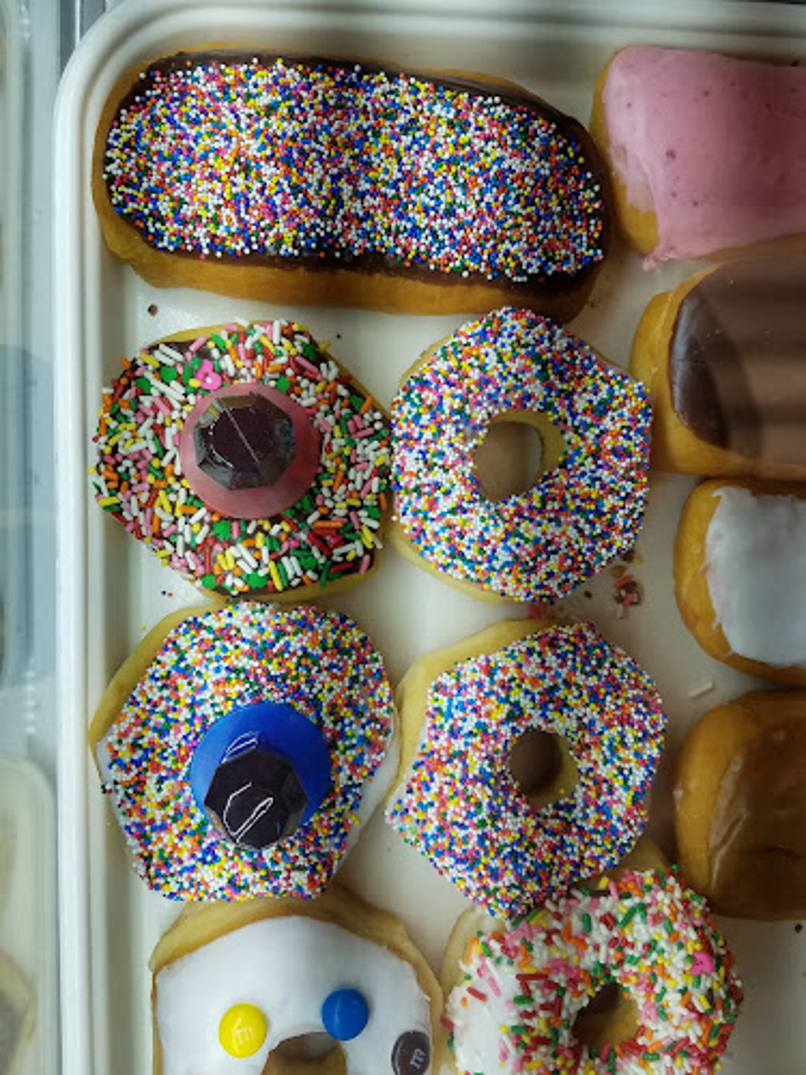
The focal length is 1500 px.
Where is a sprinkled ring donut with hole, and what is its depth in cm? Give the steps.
Position in the image: (246, 461)
Edges: (112, 385), (381, 538)
Apparent size = √((381 − 112)² + (538 − 385)²) = 309 px
True size ≈ 9.3 cm
Depth = focal length × true size / apparent size = 1500 × 9.3 / 309 = 45.1 cm
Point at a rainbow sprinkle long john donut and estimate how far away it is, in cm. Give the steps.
Position in the image: (351, 183)
Edges: (97, 153), (609, 218)
Apparent size = √((609 − 97)² + (218 − 153)²) = 516 px
True size ≈ 15.6 cm
Depth = focal length × true size / apparent size = 1500 × 15.6 / 516 = 45.3 cm
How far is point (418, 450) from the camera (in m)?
0.46
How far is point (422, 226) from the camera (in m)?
0.45
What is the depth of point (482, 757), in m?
0.46
